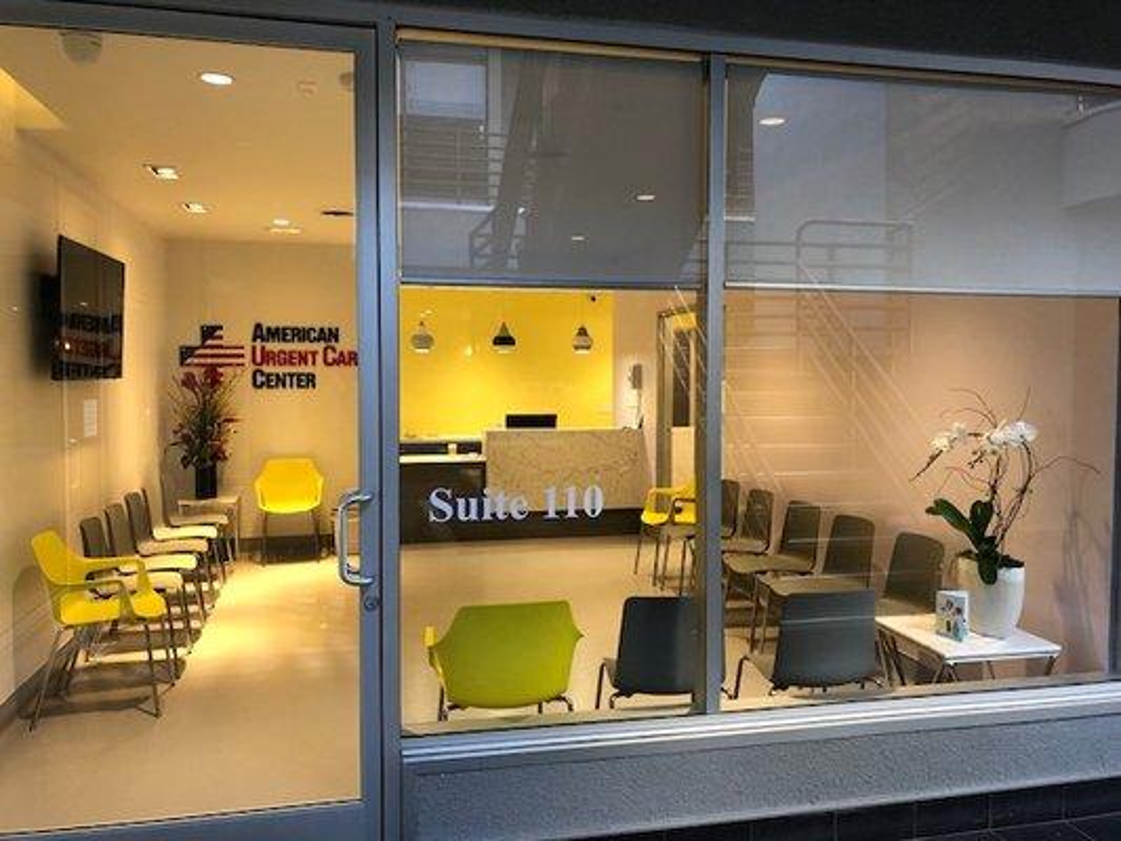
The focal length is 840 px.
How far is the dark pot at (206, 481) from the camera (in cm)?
652.9
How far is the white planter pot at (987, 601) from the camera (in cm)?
318.6
